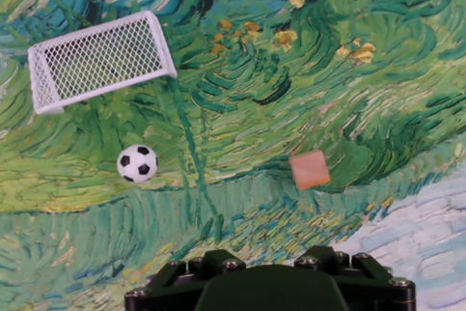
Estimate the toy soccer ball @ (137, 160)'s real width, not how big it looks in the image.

1.3 inches

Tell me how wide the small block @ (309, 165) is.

1.2 inches

